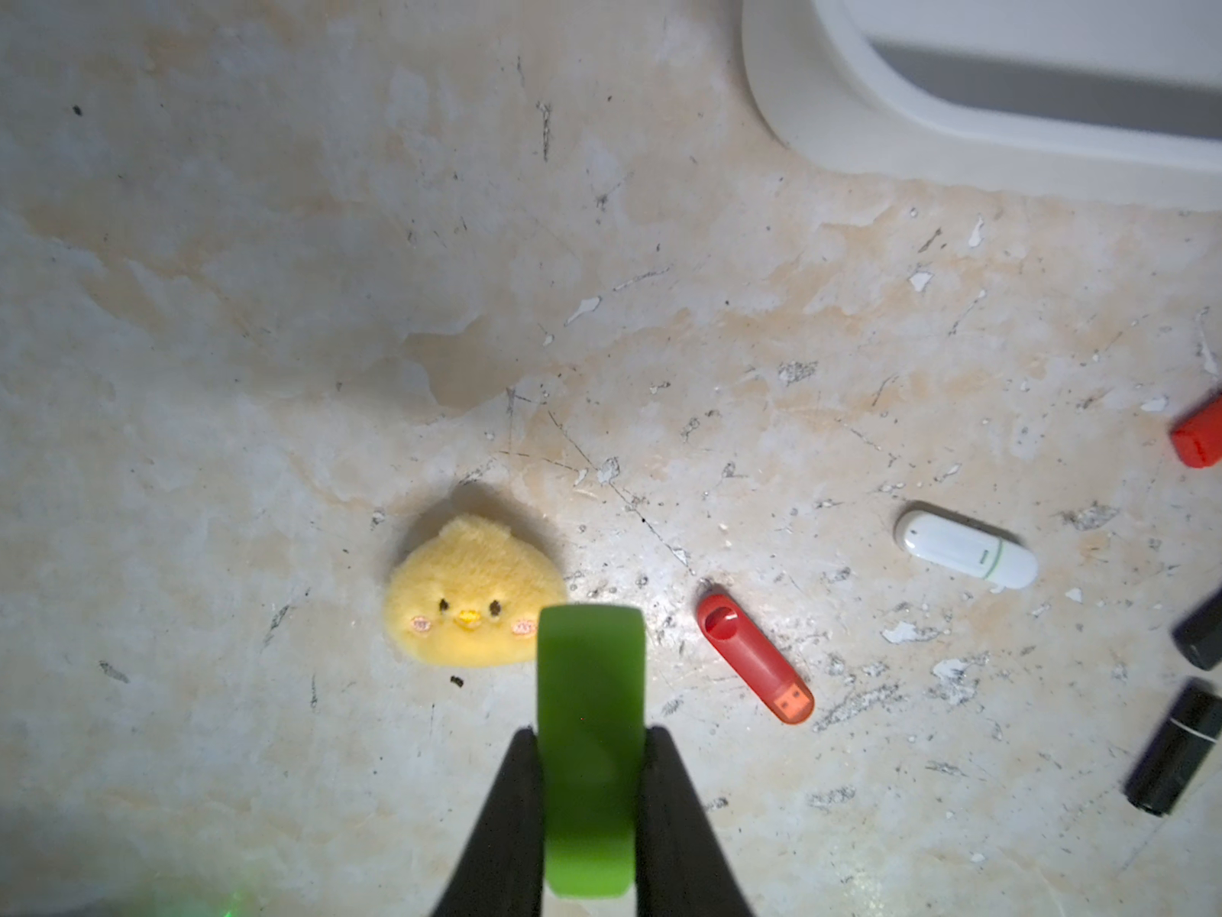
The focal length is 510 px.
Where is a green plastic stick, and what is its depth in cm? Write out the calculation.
Location: (589, 638)
Edges: (539, 751), (642, 751)
Size in the image = 642 - 539 = 103 px
True size ≈ 1.6 cm
Depth = focal length * true size / size in the image = 510 * 1.6 / 103 = 7.9 cm
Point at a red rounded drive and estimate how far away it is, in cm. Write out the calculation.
Location: (726, 625)
Edges: (702, 599), (807, 717)
Size in the image = sqrt((807 - 702)^2 + (717 - 599)^2) = 158 px
True size ≈ 6.5 cm
Depth = focal length * true size / size in the image = 510 * 6.5 / 158 = 21.0 cm
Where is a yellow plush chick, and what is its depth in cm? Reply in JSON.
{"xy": [472, 587], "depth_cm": 16.7}
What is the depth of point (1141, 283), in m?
0.191
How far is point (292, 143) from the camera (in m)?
0.166
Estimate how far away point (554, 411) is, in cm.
18.6
